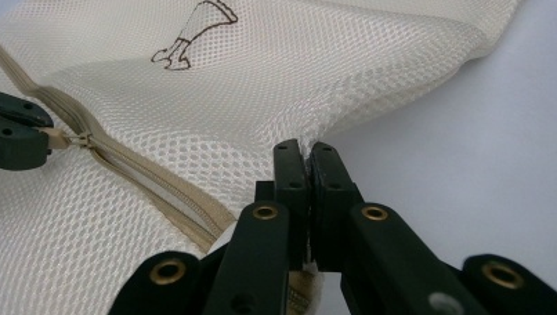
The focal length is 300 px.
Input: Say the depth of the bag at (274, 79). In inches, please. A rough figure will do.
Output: 8 in
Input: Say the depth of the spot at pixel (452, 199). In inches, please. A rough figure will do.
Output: 6 in
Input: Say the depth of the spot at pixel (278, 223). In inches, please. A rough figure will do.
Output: 3 in
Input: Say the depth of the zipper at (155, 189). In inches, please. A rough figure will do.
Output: 5 in
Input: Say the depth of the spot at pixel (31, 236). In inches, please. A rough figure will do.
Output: 5 in
